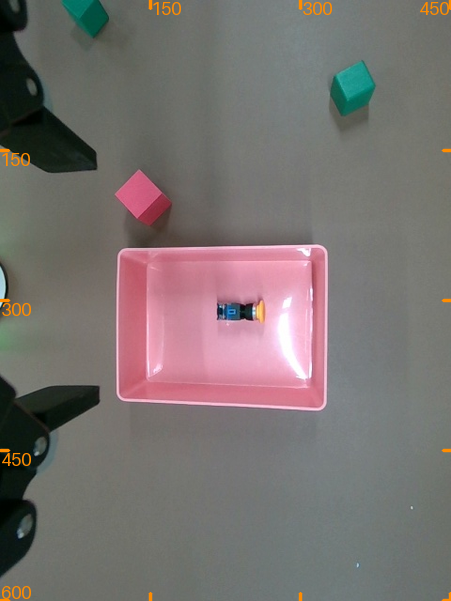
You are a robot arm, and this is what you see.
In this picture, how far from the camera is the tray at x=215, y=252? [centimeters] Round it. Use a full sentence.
The tray at x=215, y=252 lies at roughly 57 cm from the camera.
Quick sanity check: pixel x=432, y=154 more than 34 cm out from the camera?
yes
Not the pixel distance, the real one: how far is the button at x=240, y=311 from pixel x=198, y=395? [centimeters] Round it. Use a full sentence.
The direct distance between the button at x=240, y=311 and pixel x=198, y=395 works out to 15 cm.
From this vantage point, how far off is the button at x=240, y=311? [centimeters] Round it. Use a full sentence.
The picture puts the button at x=240, y=311 at a depth of 60 cm.
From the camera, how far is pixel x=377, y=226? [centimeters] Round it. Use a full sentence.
The estimated depth of pixel x=377, y=226 from the camera is 60 cm.
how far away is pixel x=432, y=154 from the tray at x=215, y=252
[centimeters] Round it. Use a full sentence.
The straight-line distance between the tray at x=215, y=252 and pixel x=432, y=154 is 39 cm.
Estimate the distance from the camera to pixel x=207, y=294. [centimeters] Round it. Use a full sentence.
In camera coordinates, pixel x=207, y=294 has a depth of 64 cm.
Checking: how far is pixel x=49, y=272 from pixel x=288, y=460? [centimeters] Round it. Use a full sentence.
The direct distance between pixel x=49, y=272 and pixel x=288, y=460 works out to 56 cm.
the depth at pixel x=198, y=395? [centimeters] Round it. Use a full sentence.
In this image, the depth of pixel x=198, y=395 is roughly 58 cm.
